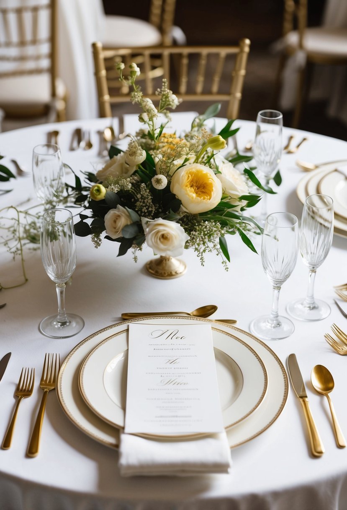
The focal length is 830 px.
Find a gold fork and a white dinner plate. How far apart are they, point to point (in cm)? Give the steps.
Gold fork: pixel (47, 387), depth ≈ 106.3 cm
White dinner plate: pixel (111, 432), depth ≈ 98.5 cm
Difference in the image plane ≈ 9.7 cm
Depth difference = 106.3 - 98.5 = 7.8 cm
Straight-line distance = √(difference in the image plane² + depth difference²) = √(9.7² + 7.8²) = 12.4 cm
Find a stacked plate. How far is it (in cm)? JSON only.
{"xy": [234, 373], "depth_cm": 107.7}
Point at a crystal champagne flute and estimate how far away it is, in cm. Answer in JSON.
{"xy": [59, 269], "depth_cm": 113.8}
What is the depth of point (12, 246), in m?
1.38
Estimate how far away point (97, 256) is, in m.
1.36
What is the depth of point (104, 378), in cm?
106.0
